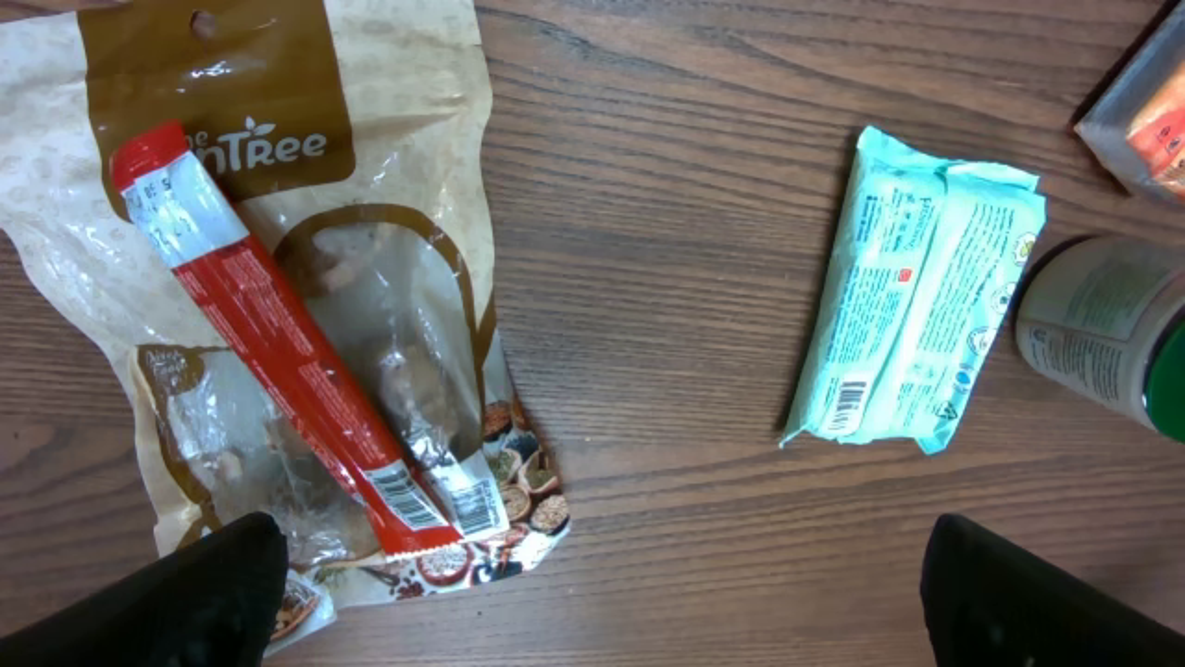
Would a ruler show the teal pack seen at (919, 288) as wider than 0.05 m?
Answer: Yes
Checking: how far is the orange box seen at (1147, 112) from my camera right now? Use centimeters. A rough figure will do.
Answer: Approximately 22 cm.
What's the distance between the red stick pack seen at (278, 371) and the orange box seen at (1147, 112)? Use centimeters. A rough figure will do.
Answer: Approximately 31 cm.
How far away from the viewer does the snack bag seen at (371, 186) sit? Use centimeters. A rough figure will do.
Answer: Approximately 18 cm.
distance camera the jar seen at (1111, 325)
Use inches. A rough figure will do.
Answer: 9 in, roughly.
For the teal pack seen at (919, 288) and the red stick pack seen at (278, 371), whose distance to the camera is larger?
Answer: Probably the teal pack.
